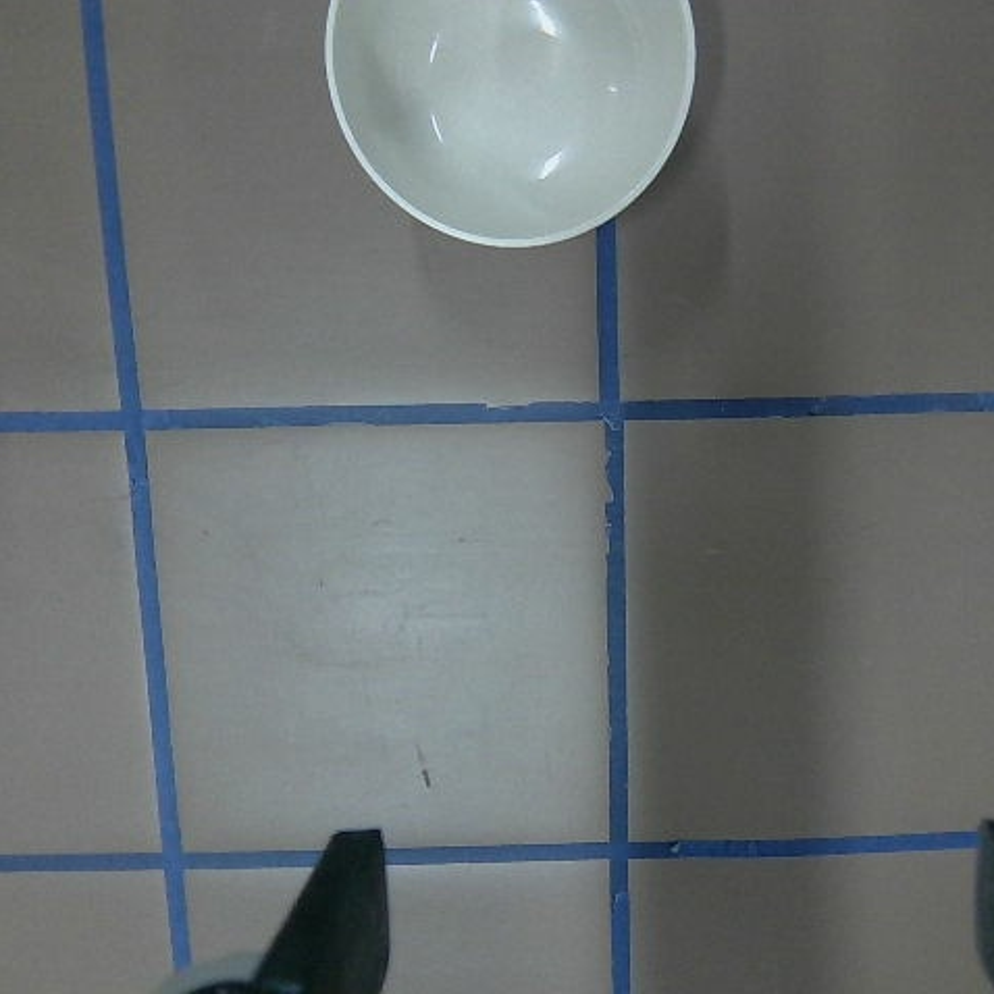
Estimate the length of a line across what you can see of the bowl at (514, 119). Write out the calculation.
Real size ≈ 14.2 cm
Edge pixels: (339, 121), (683, 121)
Size in the image = 683 - 339 = 344 px
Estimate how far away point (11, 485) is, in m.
0.482
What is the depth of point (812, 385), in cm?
48.1
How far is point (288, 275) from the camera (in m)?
0.469
